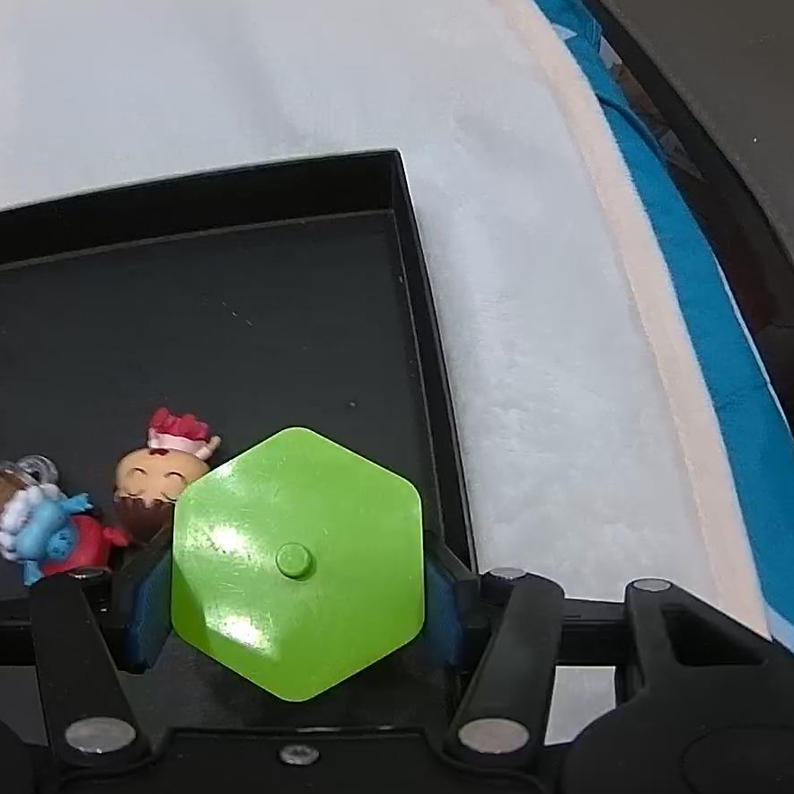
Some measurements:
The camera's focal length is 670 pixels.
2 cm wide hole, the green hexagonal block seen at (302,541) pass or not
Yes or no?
no
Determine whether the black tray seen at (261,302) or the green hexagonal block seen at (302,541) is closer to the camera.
green hexagonal block
